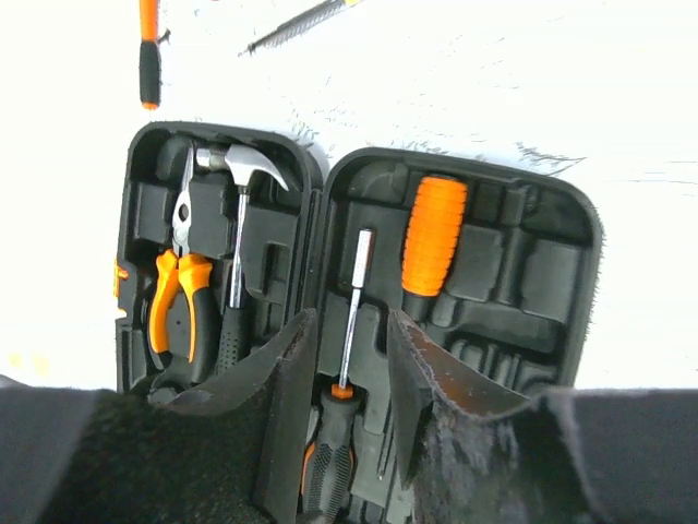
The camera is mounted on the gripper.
> In image pixels, stepping by dx = x of the orange-and-black handle seen at x=148, y=68 minus x of the orange grip handle seen at x=440, y=202 moves you which way, left or right?
left
> Should a planner that only sees the right half of the picture be able to grasp the orange-and-black handle seen at x=148, y=68?
no
